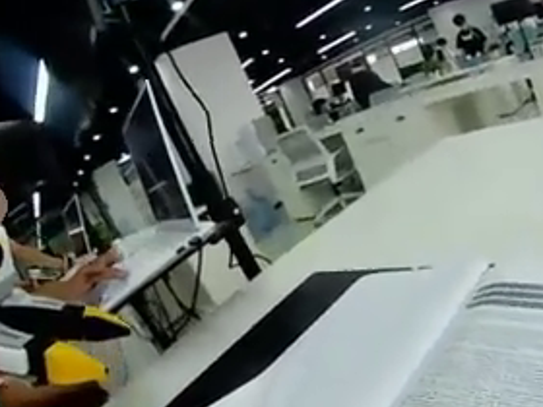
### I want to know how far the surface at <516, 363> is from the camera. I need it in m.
I'd say 0.23 metres.

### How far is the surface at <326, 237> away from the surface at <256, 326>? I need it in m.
~0.27 metres

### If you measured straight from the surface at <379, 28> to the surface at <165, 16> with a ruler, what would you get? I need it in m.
They're about 3.16 metres apart.

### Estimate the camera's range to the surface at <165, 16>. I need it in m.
4.02 metres or so.

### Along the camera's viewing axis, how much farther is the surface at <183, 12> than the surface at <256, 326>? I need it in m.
The surface at <183, 12> is 3.41 metres farther back.

